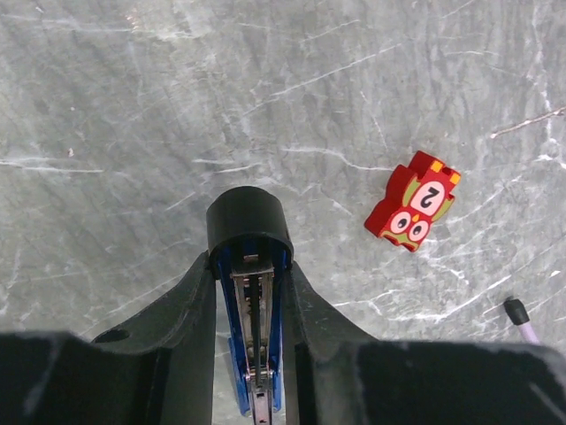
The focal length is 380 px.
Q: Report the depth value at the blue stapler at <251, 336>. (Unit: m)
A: 0.148 m.
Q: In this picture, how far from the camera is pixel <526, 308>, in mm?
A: 482 mm.
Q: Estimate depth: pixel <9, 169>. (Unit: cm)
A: 18.1 cm.
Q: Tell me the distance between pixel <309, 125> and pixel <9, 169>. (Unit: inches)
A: 6.5 in.
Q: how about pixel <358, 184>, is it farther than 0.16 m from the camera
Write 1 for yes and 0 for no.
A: 1
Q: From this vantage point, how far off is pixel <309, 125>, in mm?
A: 239 mm.
